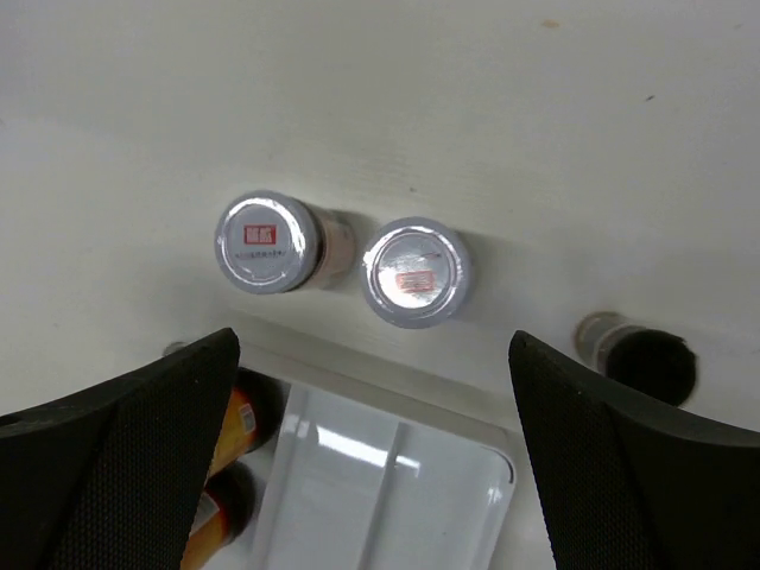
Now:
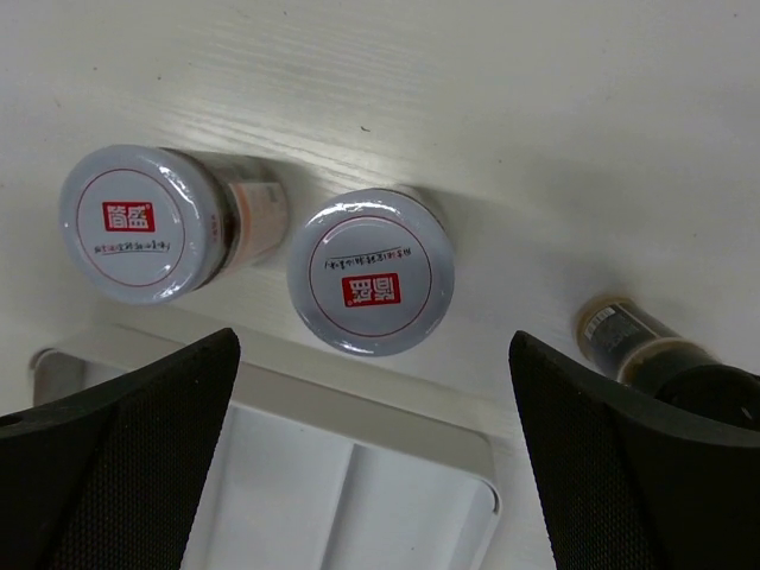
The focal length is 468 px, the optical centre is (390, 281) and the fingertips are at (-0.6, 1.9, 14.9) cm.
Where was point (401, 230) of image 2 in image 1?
[436, 242]
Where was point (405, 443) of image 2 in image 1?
[439, 423]
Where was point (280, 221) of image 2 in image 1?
[350, 253]
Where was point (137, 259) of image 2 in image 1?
[261, 262]
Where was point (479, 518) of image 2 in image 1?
[499, 496]
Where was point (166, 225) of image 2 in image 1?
[283, 240]
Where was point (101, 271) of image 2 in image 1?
[237, 270]
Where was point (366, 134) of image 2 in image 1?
[413, 193]
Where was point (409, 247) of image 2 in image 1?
[440, 253]
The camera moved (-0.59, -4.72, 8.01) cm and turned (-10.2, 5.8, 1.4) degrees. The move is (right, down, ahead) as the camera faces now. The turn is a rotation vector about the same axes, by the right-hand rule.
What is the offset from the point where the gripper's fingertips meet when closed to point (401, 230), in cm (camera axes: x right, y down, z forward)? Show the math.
In image 1: (436, 242)
Lens distortion: small
Without the rotation = (436, 242) rotated by (10.2, -5.8, -1.4) degrees = (387, 156)
Disparity in y = 156 - 230 = -74 px
Pixels from centre = 156 - 281 = -125 px
Depth = (focal length * move down - pixels from centre * move ahead) / disparity = (468 * (-4.72) - (-125) * 8.01) / (-74) = (-2208.96 - (-1001.25)) / (-74) = -1207.71 / (-74) = 16.3 cm
Right of the camera = (x - centre x) * depth / focal length = (401 - 390) * 16.3 / 468 = 0.4 cm
Down from the camera = (y - centre y) * depth / focal length = (230 - 281) * 16.3 / 468 = -1.8 cm
From the fingertips = (right, down, depth) - fingertips = (0.4, -1.8, 16.3) - (-0.6, 1.9, 14.9) = (1.0, -3.7, 1.4) cm
Between the fingers? no
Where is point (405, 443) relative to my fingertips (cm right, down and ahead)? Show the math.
In image 1: (439, 423)
Lens distortion: small
Without the rotation = (439, 423) rotated by (10.2, -5.8, -1.4) degrees = (393, 335)
Disparity in y = 335 - 443 = -108 px
Pixels from centre = 335 - 281 = 54 px
Depth = (focal length * move down - pixels from centre * move ahead) / disparity = (468 * (-4.72) - 54 * 8.01) / (-108) = (-2208.96 - 432.54) / (-108) = -2641.5 / (-108) = 24.5 cm
Right of the camera = (x - centre x) * depth / focal length = (405 - 390) * 24.5 / 468 = 0.8 cm
Down from the camera = (y - centre y) * depth / focal length = (443 - 281) * 24.5 / 468 = 8.5 cm
From the fingertips = (right, down, depth) - fingertips = (0.8, 8.5, 24.5) - (-0.6, 1.9, 14.9) = (1.4, 6.6, 9.6) cm
Between the fingers? no
